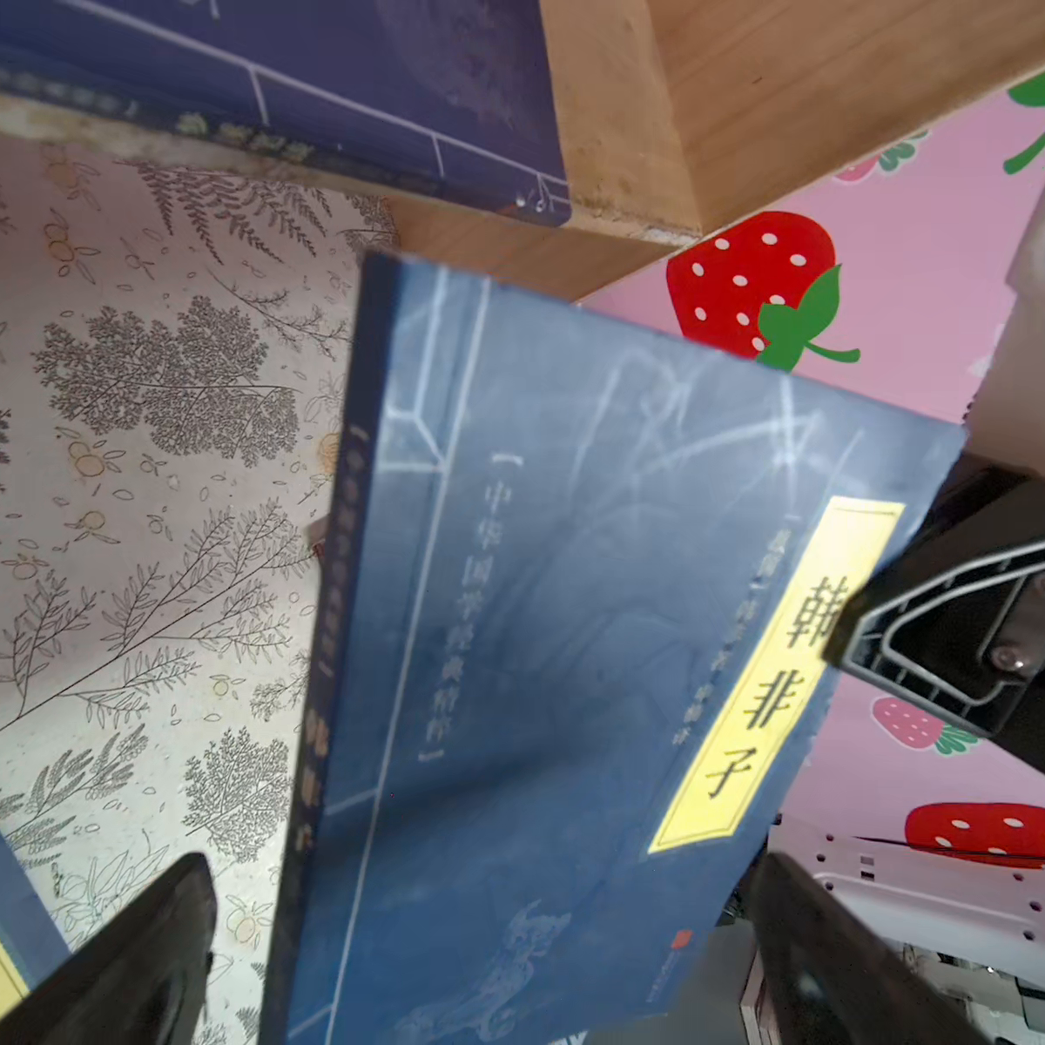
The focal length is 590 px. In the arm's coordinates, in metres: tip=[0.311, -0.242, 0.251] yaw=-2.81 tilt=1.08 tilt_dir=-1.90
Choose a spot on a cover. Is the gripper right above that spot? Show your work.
Cover: at (537, 632)
Going straight down, the gripper lands at: (435, 863)
Error right in the image ≈ -0.006 m, ignoring height (the point only appears right of the landing spot because of the viewpoint)
Error up in the image ≈ 0.035 m
Image right, in the arm's axes = (cos(yaw), sin(yaw)) = (cos(-2.81), sin(-2.81)) = (-0.946, -0.326)
Image up, in the arm's axes = (-sin(yaw), cos(yaw)) = (0.326, -0.946)
Move = error right × image right + error up × image up = -0.006 × (-0.946, -0.326) + 0.035 × (0.326, -0.946) = (0.017, -0.031) m
Goal = tip + move = (0.311, -0.242) + (0.017, -0.031) = (0.328, -0.273) m
Length of the move = √(0.017² + (-0.031)²) = 0.035 m
Lined up (within 0.02 m)? 0.035 ≥ 0.02, so no
